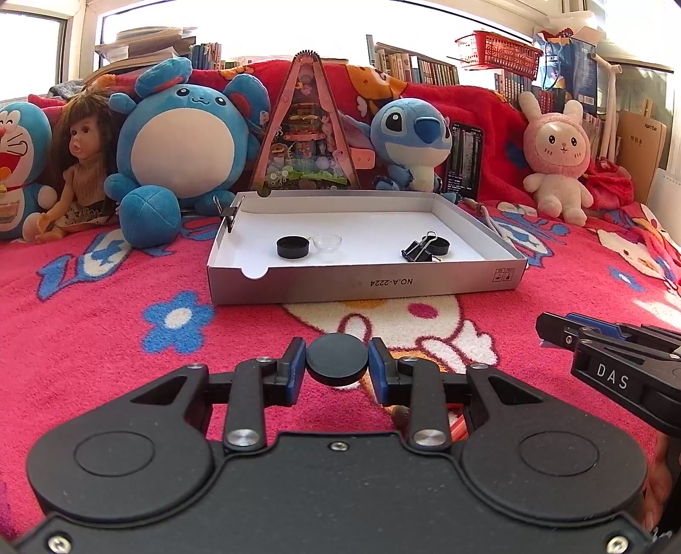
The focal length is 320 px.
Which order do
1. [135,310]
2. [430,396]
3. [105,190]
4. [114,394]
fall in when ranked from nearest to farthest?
[430,396] → [114,394] → [135,310] → [105,190]

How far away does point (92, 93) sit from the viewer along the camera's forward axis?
312 mm

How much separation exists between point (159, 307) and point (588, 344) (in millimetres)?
304

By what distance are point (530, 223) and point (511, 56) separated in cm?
42.9

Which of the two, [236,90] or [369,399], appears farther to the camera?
[236,90]

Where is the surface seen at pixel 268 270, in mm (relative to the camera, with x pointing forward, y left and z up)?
(235, 52, -1)

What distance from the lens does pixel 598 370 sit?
0.383 feet

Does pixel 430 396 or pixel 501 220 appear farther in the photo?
pixel 501 220

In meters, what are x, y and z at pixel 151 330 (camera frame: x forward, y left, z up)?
(0.209, 0.142, -0.047)

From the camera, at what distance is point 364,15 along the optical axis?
613mm

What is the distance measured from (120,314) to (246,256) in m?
0.141

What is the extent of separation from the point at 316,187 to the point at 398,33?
0.530 metres

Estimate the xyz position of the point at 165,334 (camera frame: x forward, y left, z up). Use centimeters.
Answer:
(20.8, 12.9, -4.9)

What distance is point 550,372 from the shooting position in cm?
19.5

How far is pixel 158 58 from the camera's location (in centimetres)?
39.3

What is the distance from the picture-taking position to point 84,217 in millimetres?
387

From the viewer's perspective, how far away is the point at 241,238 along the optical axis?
35.2 cm

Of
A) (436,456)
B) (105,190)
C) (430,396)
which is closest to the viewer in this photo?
(436,456)

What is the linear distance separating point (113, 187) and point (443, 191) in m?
0.579

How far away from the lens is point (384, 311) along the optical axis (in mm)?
256

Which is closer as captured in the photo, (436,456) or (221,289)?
(436,456)

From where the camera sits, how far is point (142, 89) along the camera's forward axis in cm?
33.0

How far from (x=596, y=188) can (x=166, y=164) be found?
2.907 ft
